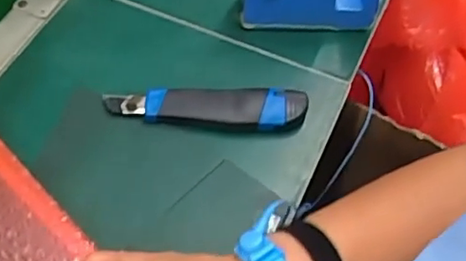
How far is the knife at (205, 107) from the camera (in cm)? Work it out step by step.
Edges: (106, 109), (308, 109)
Actual size across the line of sight ≈ 18.1 cm
Apparent size = 308 − 106 = 202 px
Focal length ≈ 600 px
Distance = focal length × actual size ÷ apparent size = 600 × 18.1 ÷ 202 = 53.8 cm
